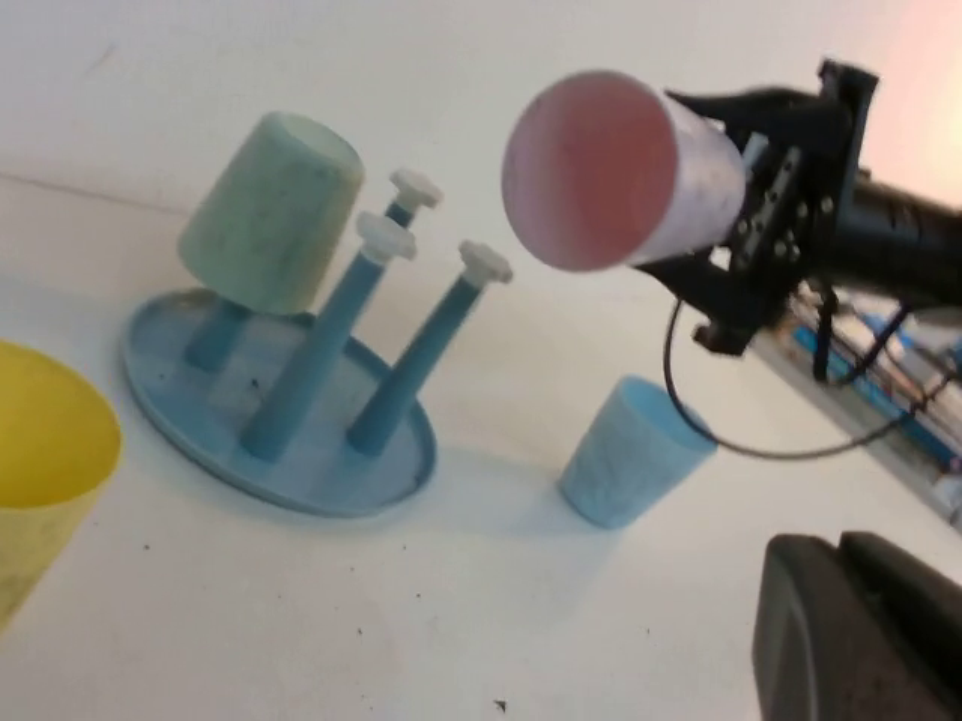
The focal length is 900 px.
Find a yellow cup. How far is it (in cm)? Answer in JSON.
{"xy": [57, 424], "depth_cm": 32.5}
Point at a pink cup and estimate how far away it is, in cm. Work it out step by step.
Pixel: (620, 179)
Edge pixels: (607, 72), (635, 263)
Apparent span = sqrt((635 - 607)^2 + (263 - 72)^2) = 193 px
True span: about 6.8 cm
Distance = focal length * true span / apparent span = 900 * 6.8 / 193 = 31.7 cm
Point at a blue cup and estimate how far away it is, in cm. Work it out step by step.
Pixel: (639, 449)
Edge pixels: (572, 505), (674, 409)
Apparent span = sqrt((674 - 572)^2 + (505 - 409)^2) = 140 px
True span: about 9.9 cm
Distance = focal length * true span / apparent span = 900 * 9.9 / 140 = 63.6 cm
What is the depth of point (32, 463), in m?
0.32
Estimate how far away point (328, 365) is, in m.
0.46
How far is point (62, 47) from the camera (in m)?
0.54
